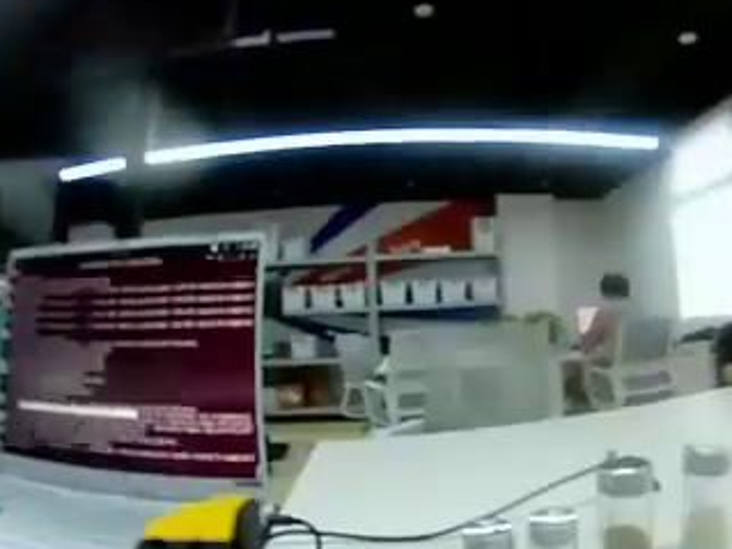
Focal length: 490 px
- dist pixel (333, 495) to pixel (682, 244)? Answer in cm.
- Somewhere around 409 cm.
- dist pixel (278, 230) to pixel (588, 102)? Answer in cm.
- Somewhere around 352 cm.
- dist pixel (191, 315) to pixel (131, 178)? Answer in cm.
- Somewhere around 19 cm.
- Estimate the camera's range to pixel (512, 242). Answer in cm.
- About 500 cm.
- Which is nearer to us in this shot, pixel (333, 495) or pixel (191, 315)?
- Going with pixel (191, 315).
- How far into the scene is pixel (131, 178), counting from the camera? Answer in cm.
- That's 50 cm.
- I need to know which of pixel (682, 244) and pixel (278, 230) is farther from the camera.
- Pixel (278, 230) is further.
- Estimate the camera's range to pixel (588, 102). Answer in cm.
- Looks like 321 cm.
